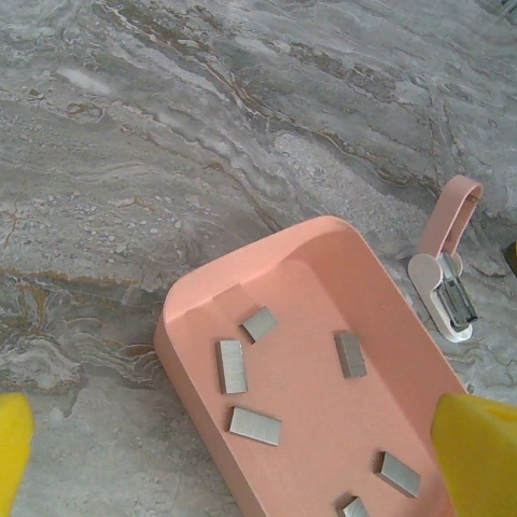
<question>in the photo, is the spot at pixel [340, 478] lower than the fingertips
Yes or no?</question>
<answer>Yes</answer>
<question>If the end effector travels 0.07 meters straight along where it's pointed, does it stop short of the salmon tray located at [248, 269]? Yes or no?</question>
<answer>Yes</answer>
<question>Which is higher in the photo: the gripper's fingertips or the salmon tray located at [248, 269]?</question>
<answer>The salmon tray located at [248, 269]</answer>
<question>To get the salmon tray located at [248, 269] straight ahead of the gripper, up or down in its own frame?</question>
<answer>Down</answer>
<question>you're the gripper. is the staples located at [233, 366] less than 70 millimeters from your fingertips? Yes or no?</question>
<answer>No</answer>
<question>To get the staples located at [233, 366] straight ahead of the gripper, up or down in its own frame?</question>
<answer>Down</answer>
